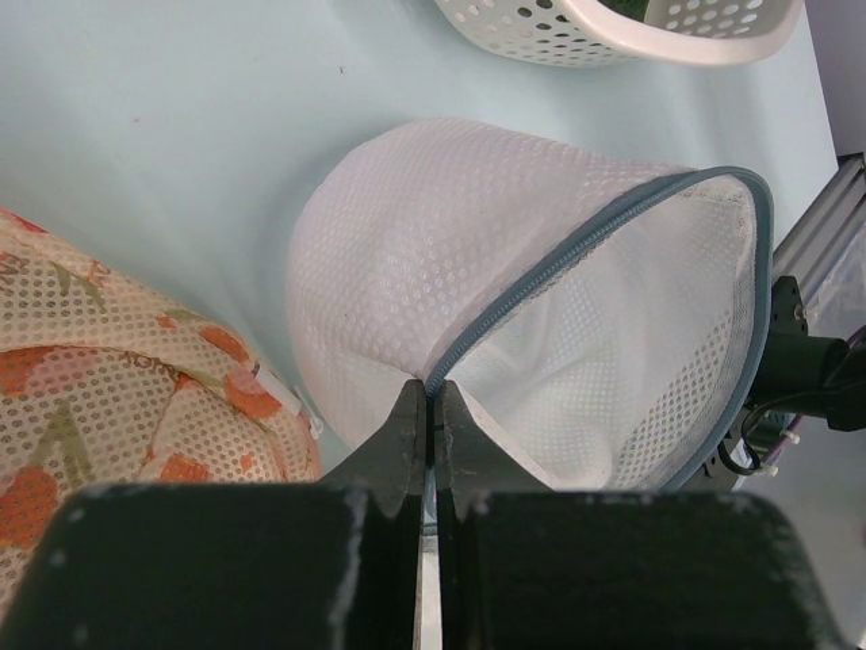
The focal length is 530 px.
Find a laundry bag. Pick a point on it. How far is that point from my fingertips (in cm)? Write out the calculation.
Where the fingertips would meet: pixel (431, 392), depth ≈ 14.9 cm
Laundry bag: pixel (587, 290), depth ≈ 25.2 cm
Ahead = object depth - fingertip depth = 25.2 - 14.9 = 10.3 cm
Right of the fingertips ≈ 7.3 cm
Down from the fingertips ≈ -3.6 cm
Distance = sqrt(ahead^2 + right^2 + down^2) = sqrt(10.3^2 + 7.3^2 + (-3.6)^2) = 13.1 cm
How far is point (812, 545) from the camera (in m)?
0.561
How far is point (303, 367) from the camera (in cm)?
20.3
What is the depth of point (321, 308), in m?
0.181
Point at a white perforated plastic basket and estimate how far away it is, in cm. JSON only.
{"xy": [555, 33], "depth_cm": 23.6}
